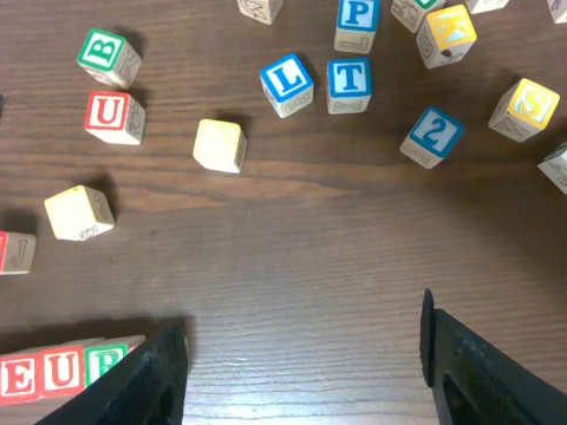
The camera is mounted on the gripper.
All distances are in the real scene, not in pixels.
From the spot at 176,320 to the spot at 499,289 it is 240 millimetres.
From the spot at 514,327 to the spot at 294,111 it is 231 millimetres.
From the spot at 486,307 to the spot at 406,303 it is 58 millimetres.
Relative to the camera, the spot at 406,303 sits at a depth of 279 millimetres.
